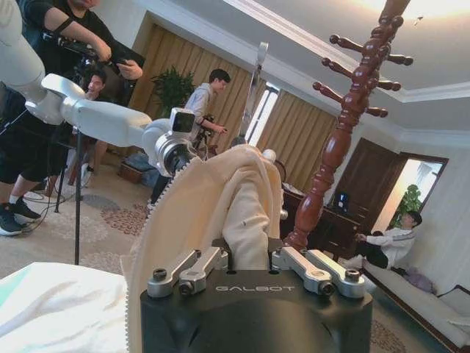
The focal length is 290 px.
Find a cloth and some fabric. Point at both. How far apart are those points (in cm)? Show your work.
Cloth: pixel (397, 240), depth ≈ 359.9 cm
Fabric: pixel (297, 129), depth ≈ 530.1 cm
Gap in the image plane ≈ 191.0 cm
Depth gap = 530.1 - 359.9 = 170.2 cm
Distance = √(gap in the image plane² + depth gap²) = √(191.0² + 170.2²) = 255.8 cm
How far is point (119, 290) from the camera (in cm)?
69.5
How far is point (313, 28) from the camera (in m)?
3.15
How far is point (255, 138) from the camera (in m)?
5.23
